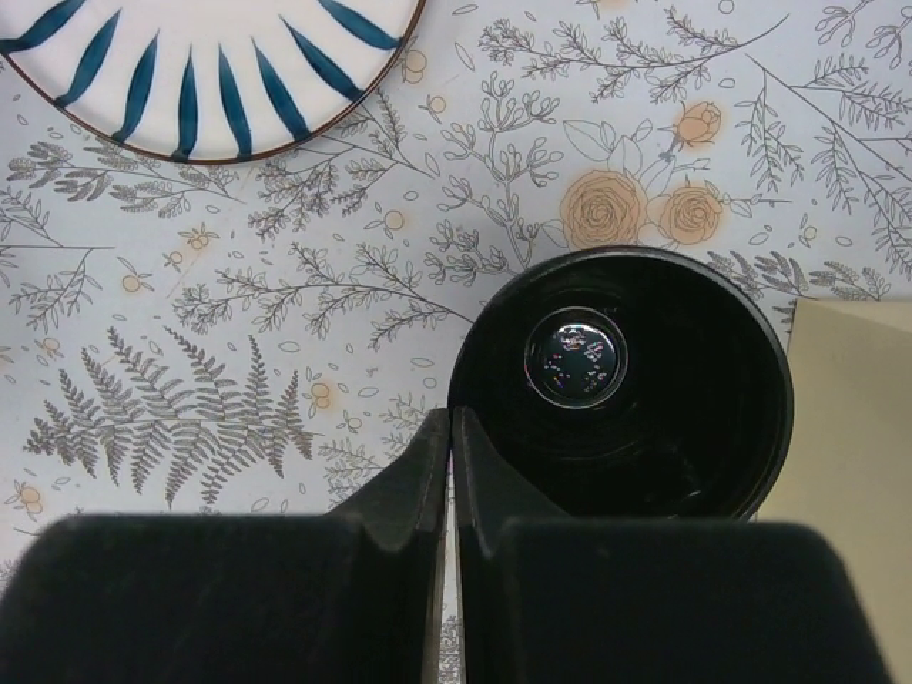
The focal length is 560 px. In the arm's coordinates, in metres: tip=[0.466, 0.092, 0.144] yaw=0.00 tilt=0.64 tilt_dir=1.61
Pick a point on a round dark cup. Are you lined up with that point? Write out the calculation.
Round dark cup: pixel (622, 374)
Where the gripper would land if it went straight down: (463, 327)
Error right in the picture ~ 0.065 m
Error up in the picture ~ -0.008 m
Picture right, in the arm's axes = (cos(yaw), sin(yaw)) = (cos(0.00), sin(0.00)) = (1.000, 0.000)
Picture up, in the arm's axes = (-sin(yaw), cos(yaw)) = (0.000, 1.000)
Move = error right * picture right + error up * picture up = 0.065 * (1.000, 0.000) + (-0.008) * (0.000, 1.000) = (0.065, -0.008) m
Target = tip + move = (0.466, 0.092) + (0.065, -0.008) = (0.531, 0.084) m
Distance to move = sqrt(0.065**2 + (-0.008)**2) = 0.065 m
Lined up (within 0.02 m)? 0.065 >= 0.02, so no
